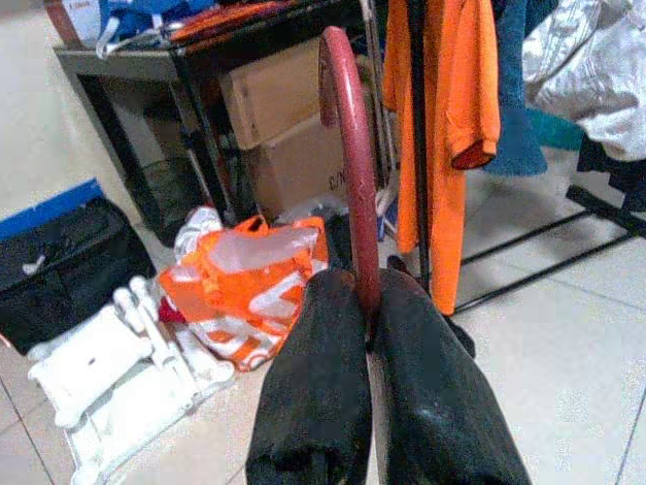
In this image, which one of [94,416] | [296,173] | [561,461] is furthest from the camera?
[296,173]

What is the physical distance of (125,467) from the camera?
851 mm

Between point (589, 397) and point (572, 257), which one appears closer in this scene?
point (589, 397)

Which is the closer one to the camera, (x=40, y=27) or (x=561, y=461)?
(x=561, y=461)

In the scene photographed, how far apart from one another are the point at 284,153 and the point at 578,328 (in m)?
0.806

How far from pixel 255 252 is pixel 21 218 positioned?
0.837 meters

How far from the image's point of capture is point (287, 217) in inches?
44.78

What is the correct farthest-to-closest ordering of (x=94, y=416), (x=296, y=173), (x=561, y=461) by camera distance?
(x=296, y=173) > (x=94, y=416) > (x=561, y=461)

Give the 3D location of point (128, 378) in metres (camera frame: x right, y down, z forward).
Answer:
(-0.451, 0.314, 0.973)

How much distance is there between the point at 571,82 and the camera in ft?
2.420

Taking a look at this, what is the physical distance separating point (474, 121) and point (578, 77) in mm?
311

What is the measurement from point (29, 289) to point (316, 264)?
2.432 feet

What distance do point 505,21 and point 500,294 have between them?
676 mm

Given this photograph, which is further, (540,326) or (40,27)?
(40,27)

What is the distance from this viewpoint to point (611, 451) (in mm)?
731

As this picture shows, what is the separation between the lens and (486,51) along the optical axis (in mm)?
526

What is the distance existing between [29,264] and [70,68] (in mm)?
554

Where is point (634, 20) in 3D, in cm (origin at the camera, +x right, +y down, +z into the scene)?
(50.6, -36.1, 66.9)

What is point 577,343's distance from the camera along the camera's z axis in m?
0.904

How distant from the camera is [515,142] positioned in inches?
24.90

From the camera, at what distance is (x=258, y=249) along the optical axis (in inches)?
34.75

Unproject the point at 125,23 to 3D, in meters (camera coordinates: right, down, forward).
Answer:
(-0.471, -0.522, 0.993)

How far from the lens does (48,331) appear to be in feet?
3.580
